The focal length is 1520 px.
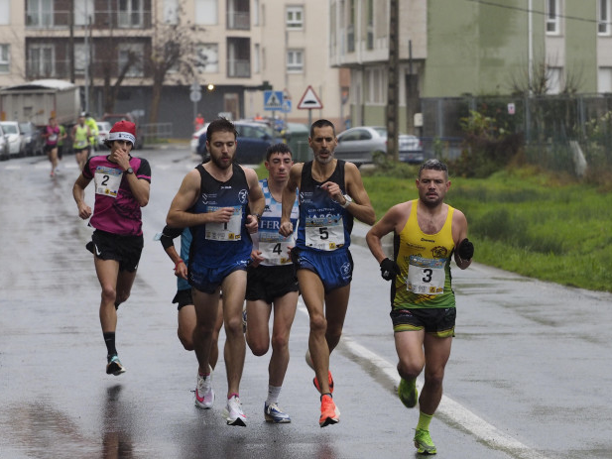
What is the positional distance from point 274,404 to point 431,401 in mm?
1212

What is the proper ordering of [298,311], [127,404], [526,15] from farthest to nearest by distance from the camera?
[526,15], [298,311], [127,404]

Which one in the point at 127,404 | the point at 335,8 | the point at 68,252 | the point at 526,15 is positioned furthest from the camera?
the point at 335,8

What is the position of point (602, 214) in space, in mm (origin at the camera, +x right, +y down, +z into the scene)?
(4851, -243, 24822)

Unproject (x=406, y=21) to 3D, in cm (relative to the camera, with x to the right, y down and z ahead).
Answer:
(398, -827, 6028)

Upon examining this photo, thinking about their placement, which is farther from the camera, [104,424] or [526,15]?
[526,15]

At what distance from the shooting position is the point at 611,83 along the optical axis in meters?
62.4

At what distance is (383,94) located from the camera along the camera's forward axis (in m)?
67.9

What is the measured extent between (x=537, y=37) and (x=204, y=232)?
52.9 metres

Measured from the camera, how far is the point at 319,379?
28.8ft

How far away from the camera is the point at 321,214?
9.07 metres

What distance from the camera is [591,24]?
6164cm

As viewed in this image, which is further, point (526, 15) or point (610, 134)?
point (526, 15)

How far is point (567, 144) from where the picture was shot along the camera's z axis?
118ft

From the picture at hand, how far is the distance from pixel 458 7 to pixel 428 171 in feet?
173

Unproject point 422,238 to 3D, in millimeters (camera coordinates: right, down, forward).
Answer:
(632, 49, 8265)

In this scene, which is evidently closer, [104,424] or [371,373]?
[104,424]

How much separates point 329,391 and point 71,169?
4068 centimetres

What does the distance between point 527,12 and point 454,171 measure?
20.6 meters

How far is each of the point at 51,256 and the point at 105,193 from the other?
35.3 ft

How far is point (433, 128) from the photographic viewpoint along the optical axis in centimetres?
5096

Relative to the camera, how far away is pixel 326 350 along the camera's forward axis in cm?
887

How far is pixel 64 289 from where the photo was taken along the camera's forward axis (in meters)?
17.3
